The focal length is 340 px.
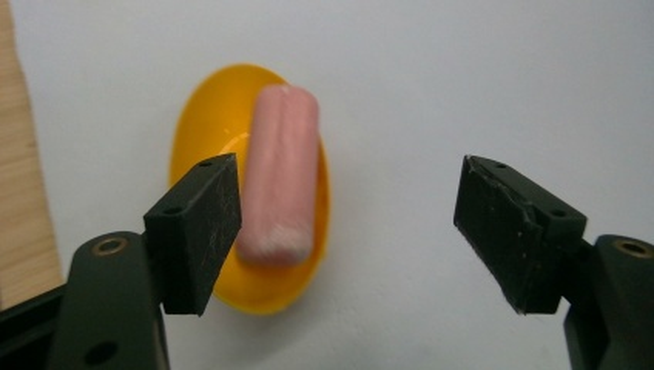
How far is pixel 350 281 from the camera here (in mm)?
193

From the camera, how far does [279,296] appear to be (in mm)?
136

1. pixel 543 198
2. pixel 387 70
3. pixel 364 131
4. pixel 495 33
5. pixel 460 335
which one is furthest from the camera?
pixel 495 33

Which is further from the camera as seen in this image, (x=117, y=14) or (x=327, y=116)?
(x=117, y=14)

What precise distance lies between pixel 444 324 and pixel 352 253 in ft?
0.21

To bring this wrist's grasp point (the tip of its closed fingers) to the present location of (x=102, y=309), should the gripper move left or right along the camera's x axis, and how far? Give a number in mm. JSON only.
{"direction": "left", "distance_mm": 43}

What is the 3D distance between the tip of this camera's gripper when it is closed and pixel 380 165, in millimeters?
124

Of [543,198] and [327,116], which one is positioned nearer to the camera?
[543,198]

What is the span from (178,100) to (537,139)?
0.26m

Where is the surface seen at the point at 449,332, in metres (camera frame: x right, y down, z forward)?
(0.068, 0.081, 0.184)

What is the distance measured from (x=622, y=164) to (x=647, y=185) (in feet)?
0.07

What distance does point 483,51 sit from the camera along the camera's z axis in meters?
0.28

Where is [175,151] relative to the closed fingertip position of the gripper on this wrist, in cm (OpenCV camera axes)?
(-7.6, -1.1, 4.8)

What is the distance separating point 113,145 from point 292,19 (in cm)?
17.2

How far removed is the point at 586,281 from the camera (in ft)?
0.22

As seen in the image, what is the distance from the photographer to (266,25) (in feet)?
0.91

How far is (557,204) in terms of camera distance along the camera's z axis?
77 mm

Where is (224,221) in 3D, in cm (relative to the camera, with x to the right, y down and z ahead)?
(-2.9, 1.0, 9.5)

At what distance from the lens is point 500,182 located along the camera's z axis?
3.50 inches

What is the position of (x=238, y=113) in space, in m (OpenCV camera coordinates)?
(-0.050, -0.041, 0.190)

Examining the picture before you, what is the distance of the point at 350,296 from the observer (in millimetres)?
189

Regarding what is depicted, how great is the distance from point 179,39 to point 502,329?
0.987ft

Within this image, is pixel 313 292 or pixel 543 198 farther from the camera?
pixel 313 292

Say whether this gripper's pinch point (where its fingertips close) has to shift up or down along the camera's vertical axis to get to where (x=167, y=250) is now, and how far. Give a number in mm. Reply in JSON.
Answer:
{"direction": "down", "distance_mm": 19}

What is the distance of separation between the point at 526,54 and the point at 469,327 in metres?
0.23

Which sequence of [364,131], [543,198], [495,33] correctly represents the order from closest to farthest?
[543,198] < [364,131] < [495,33]

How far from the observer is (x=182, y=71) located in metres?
0.25
